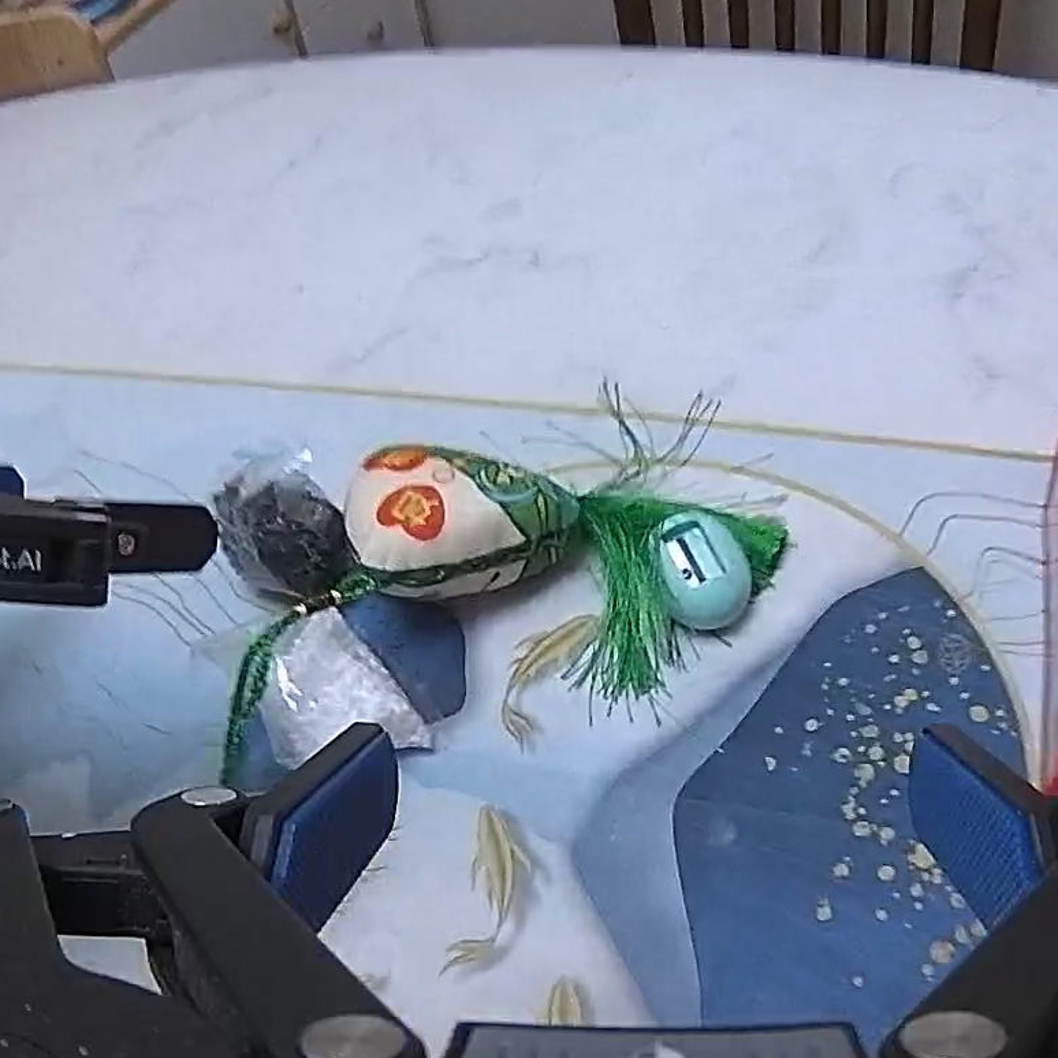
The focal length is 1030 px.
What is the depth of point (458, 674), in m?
0.322
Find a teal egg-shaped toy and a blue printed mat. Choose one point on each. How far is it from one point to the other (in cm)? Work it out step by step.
Teal egg-shaped toy: pixel (700, 563), depth ≈ 31.7 cm
Blue printed mat: pixel (803, 721), depth ≈ 30.0 cm
Difference in the image plane ≈ 5.5 cm
Depth difference = 31.7 - 30.0 = 1.7 cm
Distance = sqrt(difference in the image plane^2 + depth difference^2) = sqrt(5.5^2 + 1.7^2) = 5.8 cm
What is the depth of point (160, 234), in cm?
52.3
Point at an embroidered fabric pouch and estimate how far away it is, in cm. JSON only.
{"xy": [447, 522], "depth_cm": 30.9}
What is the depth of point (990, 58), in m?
1.035
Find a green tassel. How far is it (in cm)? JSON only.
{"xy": [632, 598], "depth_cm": 33.0}
